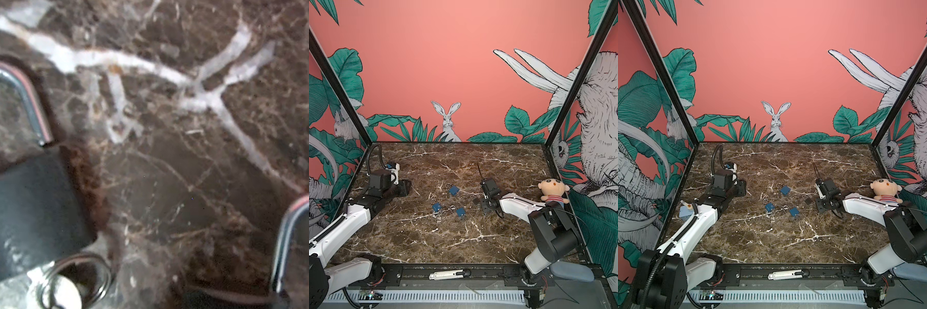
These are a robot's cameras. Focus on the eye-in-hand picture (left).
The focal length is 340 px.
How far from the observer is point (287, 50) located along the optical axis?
0.104 meters

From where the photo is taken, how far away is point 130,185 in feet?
0.363

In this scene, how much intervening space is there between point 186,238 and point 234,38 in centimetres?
6.2

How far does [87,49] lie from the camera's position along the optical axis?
0.364 ft

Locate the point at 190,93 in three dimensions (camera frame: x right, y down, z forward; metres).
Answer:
(0.012, -0.018, 0.108)

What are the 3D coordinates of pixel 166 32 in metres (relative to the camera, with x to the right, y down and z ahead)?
(0.004, -0.036, 0.108)

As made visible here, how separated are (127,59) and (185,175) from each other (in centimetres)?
3.9

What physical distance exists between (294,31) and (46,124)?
0.269ft

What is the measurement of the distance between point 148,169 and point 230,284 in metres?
0.044

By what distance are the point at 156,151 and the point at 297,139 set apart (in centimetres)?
4.5

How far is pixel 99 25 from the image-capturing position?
0.110 meters

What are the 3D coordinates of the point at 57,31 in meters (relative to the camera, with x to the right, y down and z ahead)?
(-0.029, -0.036, 0.112)

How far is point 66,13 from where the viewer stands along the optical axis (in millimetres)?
111

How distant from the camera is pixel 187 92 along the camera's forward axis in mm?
108

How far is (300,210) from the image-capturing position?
10.3 cm

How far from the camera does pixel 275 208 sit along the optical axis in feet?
0.348

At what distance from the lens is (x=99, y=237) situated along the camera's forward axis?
0.112 m
